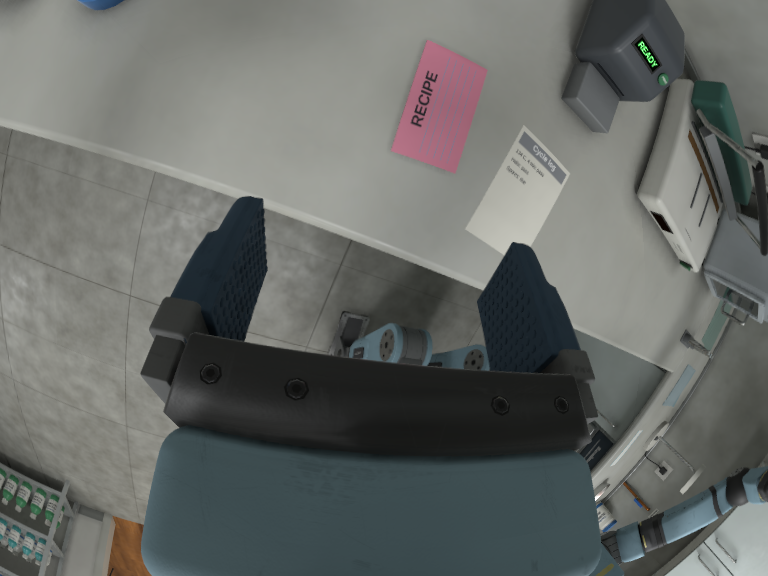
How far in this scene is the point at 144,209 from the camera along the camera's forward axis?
3.203ft

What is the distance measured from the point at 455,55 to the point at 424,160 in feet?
0.401

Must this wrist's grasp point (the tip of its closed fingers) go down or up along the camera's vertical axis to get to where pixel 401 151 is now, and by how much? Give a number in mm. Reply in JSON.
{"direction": "up", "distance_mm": 122}

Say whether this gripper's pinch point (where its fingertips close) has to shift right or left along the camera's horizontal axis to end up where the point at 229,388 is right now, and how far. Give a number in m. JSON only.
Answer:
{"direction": "left", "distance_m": 0.030}

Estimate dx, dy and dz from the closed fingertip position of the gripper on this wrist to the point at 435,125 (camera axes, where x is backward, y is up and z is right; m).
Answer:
(-0.177, 0.152, 0.052)

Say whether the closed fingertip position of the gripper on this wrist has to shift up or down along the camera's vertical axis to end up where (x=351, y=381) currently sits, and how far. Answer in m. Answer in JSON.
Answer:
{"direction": "down", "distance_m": 0.032}

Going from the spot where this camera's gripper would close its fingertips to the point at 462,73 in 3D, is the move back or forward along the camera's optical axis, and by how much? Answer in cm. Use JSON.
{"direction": "forward", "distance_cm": 16.0}

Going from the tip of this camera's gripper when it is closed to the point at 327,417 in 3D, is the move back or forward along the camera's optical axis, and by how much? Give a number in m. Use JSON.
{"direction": "back", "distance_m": 0.073}

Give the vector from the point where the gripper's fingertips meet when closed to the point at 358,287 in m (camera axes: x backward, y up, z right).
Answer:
(-1.236, -0.011, -0.105)

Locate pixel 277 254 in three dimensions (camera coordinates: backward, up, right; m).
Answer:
(-1.210, 0.127, -0.403)

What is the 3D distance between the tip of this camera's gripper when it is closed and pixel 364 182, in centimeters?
20.6

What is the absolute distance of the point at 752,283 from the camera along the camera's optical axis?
1.551 ft

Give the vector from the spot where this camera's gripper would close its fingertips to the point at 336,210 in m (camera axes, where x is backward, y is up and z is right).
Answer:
(-0.187, 0.063, -0.047)

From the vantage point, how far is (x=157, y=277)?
42.82 inches

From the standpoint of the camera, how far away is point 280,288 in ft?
4.157

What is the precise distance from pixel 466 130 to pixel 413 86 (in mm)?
74

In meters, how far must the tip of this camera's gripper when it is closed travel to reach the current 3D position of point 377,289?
1.267

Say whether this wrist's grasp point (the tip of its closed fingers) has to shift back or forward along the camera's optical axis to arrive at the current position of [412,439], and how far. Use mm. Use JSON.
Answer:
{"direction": "back", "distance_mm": 72}

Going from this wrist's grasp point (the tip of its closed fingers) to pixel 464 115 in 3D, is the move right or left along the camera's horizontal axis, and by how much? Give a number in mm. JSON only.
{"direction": "right", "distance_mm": 85}

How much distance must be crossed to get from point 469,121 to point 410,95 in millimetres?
71
